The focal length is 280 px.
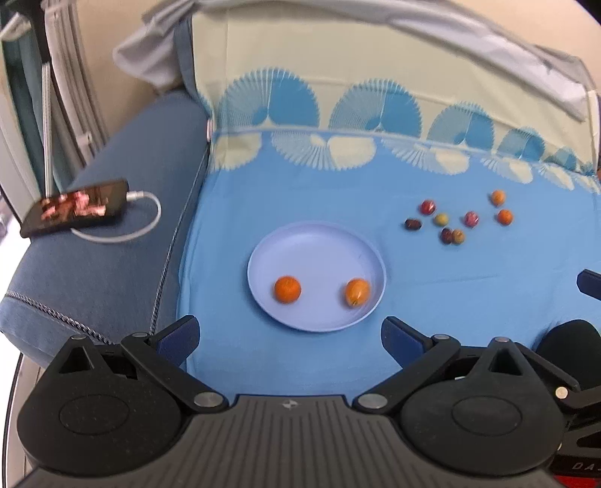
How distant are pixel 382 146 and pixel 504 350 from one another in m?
0.715

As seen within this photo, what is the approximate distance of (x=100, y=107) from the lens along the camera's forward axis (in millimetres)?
754

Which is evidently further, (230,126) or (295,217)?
(230,126)

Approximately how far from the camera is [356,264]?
0.425m

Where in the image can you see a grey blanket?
[488,45]

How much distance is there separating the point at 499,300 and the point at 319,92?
0.622 m

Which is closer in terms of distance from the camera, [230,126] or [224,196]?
[224,196]

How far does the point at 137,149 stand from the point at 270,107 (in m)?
0.370

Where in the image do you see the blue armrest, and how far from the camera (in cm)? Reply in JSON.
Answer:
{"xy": [147, 163], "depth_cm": 39.4}

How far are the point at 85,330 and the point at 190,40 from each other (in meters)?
0.691

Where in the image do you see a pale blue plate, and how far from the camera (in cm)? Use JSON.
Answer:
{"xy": [319, 240], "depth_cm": 45.7}

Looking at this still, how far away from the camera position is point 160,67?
0.563 metres

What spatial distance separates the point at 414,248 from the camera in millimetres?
459

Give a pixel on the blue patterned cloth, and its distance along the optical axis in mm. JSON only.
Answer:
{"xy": [301, 195], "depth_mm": 559}

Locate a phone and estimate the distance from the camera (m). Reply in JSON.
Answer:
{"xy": [75, 212], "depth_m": 0.263}

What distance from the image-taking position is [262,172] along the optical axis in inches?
24.27

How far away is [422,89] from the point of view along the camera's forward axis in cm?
62.3

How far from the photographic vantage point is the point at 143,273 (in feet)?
1.015

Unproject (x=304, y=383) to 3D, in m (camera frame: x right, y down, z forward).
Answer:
(0.014, 0.160, 0.312)

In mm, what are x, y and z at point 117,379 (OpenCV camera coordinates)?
(-48, 35, 60)

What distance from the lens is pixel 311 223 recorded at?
18.19 inches
